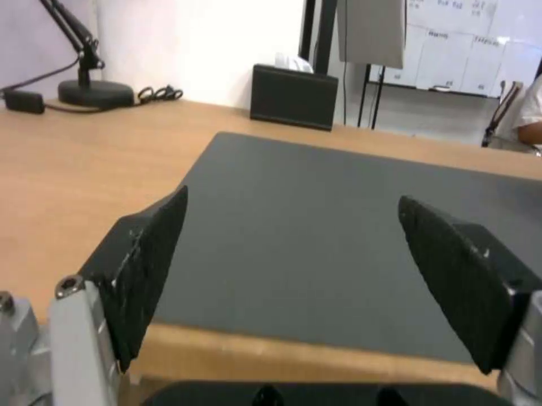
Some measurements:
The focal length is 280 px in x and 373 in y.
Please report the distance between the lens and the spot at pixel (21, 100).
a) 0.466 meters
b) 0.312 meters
a)
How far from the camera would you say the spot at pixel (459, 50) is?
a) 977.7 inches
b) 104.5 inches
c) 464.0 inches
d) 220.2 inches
b)
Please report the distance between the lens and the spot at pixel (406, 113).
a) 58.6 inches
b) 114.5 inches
b)
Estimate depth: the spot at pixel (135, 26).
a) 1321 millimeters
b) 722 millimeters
b)
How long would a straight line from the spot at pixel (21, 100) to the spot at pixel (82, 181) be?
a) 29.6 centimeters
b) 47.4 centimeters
a)
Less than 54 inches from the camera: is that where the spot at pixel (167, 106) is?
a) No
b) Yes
b)
